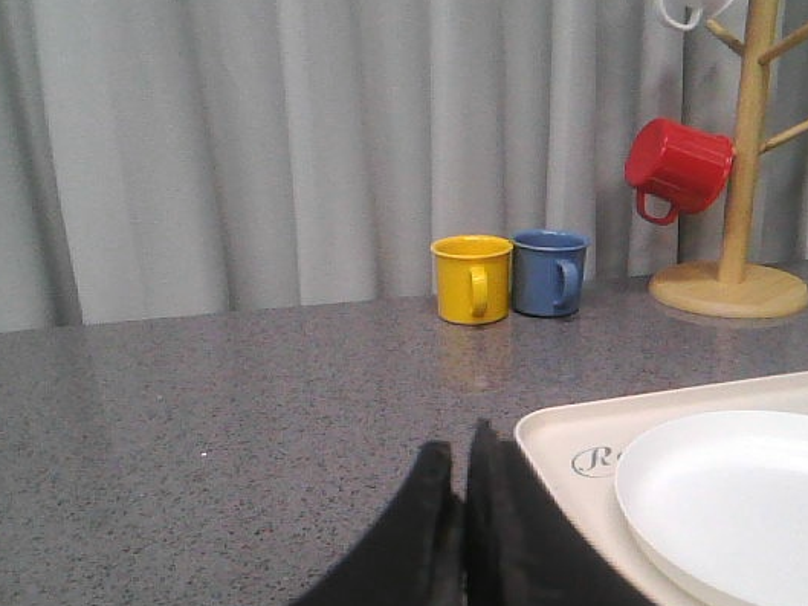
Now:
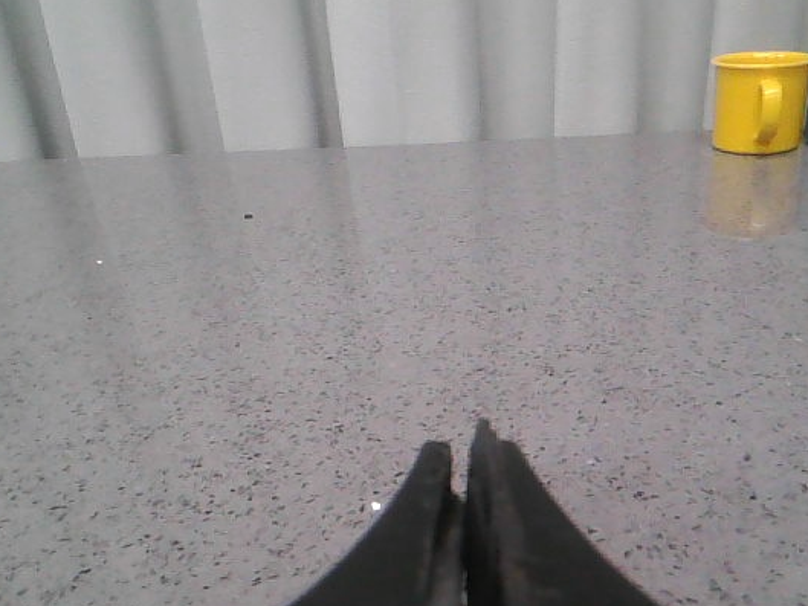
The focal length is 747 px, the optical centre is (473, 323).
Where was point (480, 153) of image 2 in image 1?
[229, 328]
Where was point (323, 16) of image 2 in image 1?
[55, 202]
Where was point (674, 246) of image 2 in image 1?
[403, 440]
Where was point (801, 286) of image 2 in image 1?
hidden
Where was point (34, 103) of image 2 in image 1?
out of view
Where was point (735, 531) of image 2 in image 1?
out of view
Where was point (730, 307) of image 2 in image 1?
hidden
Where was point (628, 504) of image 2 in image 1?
out of view
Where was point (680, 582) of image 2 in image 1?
out of view
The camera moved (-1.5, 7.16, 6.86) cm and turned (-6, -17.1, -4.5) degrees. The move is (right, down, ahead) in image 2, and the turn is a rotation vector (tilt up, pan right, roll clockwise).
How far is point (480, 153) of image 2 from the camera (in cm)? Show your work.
In image 1: (229, 328)
Lens distortion: small
Without the rotation = (229, 328) rotated by (6, 17.1, 4.5) degrees = (463, 241)
Parallax in y = 241 - 153 = 88 px
Pixels from centre = 241 - 323 = -82 px
Depth = (focal length * move down - pixels from centre * move ahead) / parallax = (747 * 7.16 - (-82) * 6.86) / 88 = (5348.52 - (-562.52)) / 88 = 5911.04 / 88 = 67.2 cm
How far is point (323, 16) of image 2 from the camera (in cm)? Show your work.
In image 1: (55, 202)
Lens distortion: small
Without the rotation = (55, 202) rotated by (6, 17.1, 4.5) degrees = (319, 116)
Parallax in y = 116 - 16 = 100 px
Pixels from centre = 116 - 323 = -207 px
Depth = (focal length * move down - pixels from centre * move ahead) / parallax = (747 * 7.16 - (-207) * 6.86) / 100 = (5348.52 - (-1420.02)) / 100 = 6768.54 / 100 = 67.7 cm
